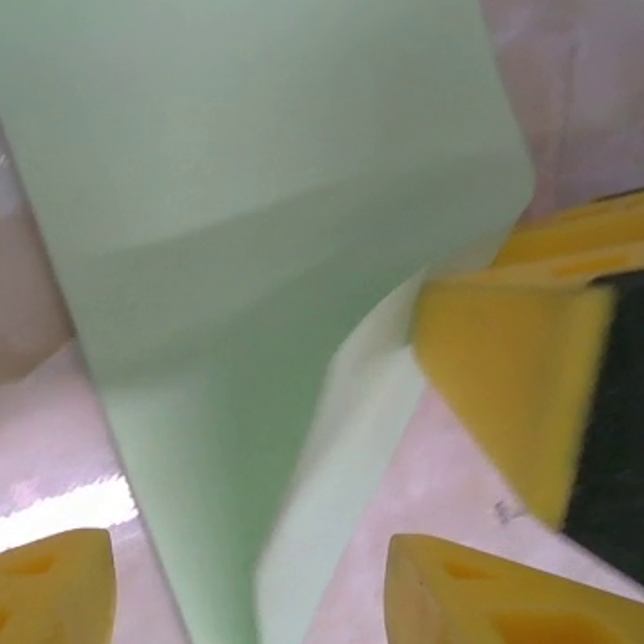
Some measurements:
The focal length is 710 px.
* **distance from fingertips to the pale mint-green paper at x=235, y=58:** 8.1cm.
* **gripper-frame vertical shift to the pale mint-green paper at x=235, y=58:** Up by 5.7cm.
